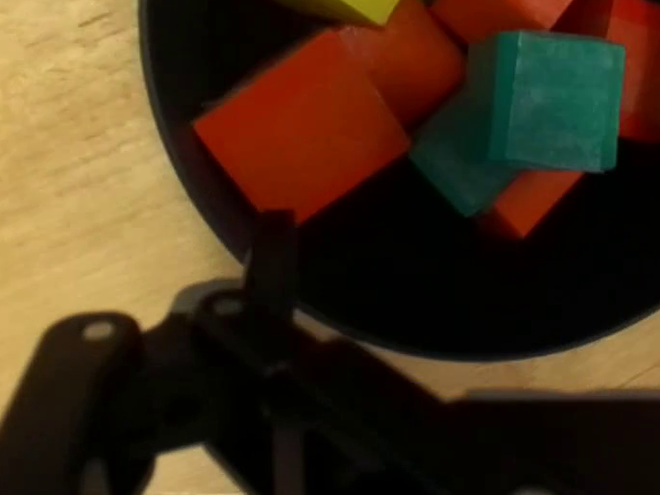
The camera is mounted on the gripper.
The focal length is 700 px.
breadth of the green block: 3.3cm
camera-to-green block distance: 17.5cm
